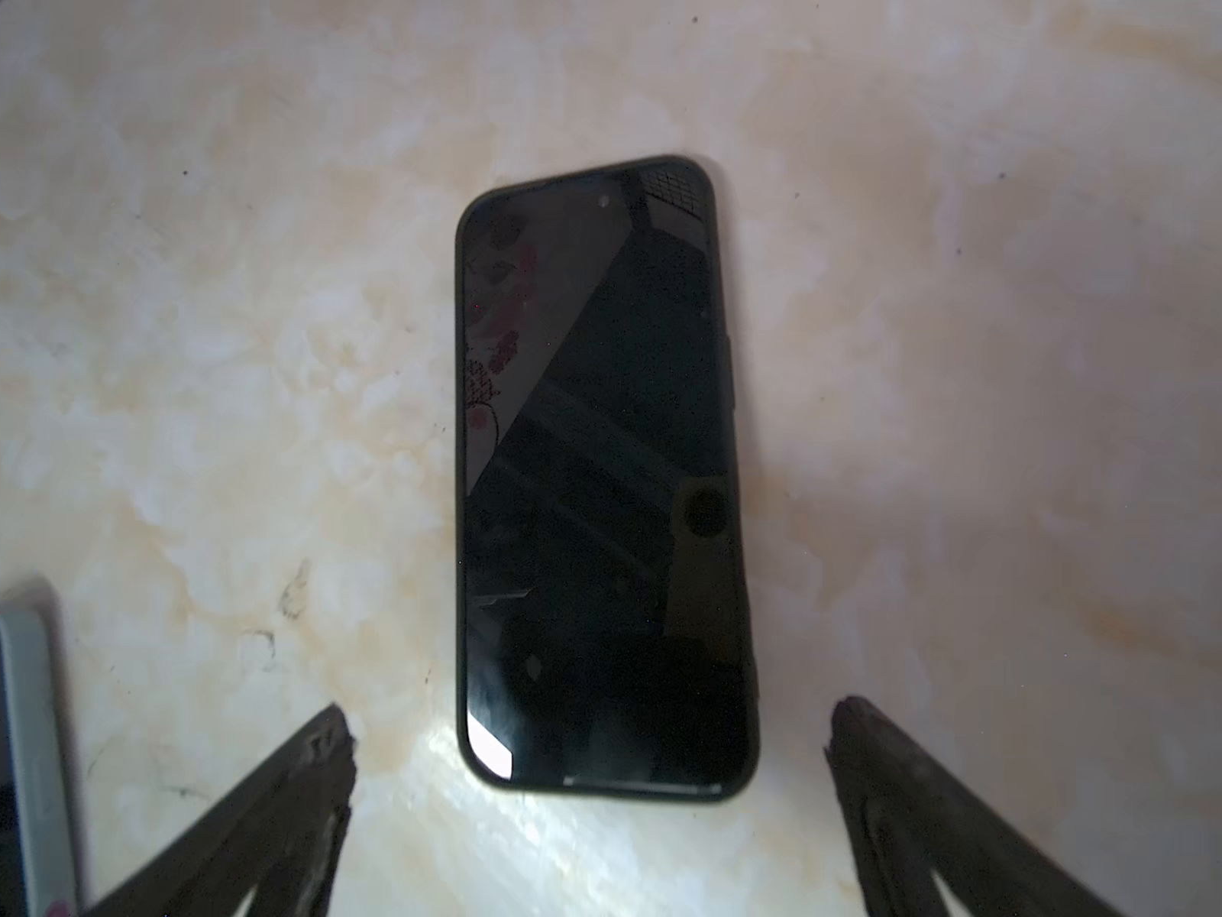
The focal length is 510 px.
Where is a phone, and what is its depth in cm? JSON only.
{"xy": [604, 603], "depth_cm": 12.7}
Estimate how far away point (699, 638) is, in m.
0.121
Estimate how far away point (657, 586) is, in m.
0.125
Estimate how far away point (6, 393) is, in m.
0.194
